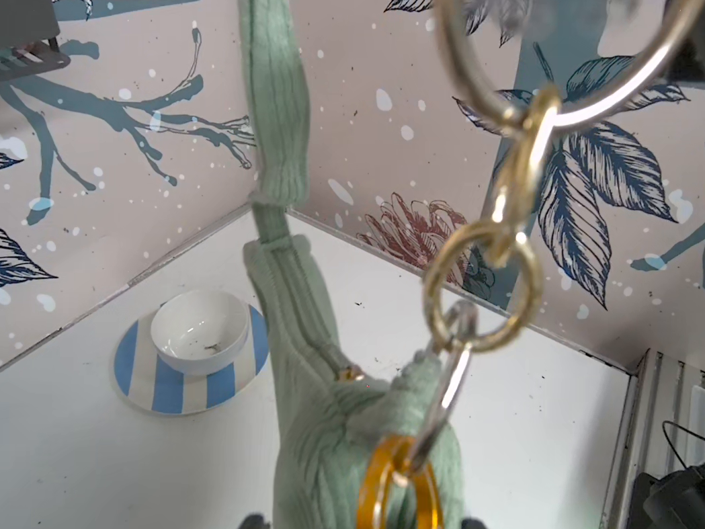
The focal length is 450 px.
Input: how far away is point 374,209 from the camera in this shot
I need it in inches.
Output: 34.3 inches
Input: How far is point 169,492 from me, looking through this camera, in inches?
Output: 19.4 inches
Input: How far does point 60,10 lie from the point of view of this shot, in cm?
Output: 57.2 centimeters
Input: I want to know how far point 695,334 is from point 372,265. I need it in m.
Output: 0.495 meters
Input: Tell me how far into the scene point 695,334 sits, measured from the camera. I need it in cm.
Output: 63.3 centimeters
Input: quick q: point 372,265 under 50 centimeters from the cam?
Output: no
